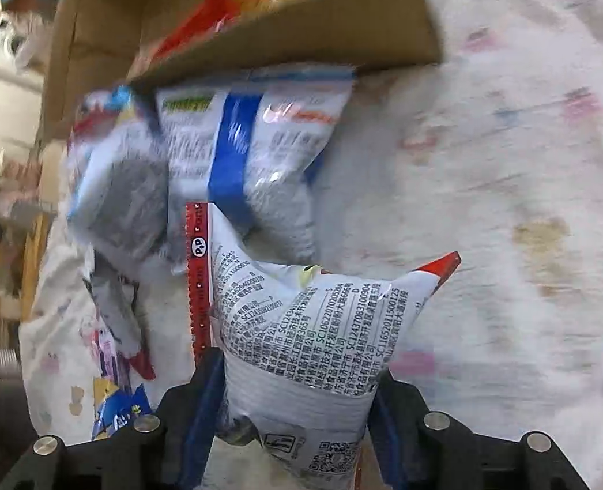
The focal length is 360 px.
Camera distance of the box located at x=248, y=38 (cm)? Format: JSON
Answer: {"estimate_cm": 13.2}
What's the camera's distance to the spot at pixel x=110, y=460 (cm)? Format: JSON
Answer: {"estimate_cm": 5.7}
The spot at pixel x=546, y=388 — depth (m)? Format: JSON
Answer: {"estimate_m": 0.097}
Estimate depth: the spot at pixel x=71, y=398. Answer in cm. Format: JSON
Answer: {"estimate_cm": 25.7}
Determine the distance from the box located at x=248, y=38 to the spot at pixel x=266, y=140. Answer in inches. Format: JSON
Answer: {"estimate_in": 1.8}
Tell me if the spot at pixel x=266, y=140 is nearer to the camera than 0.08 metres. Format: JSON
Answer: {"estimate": false}
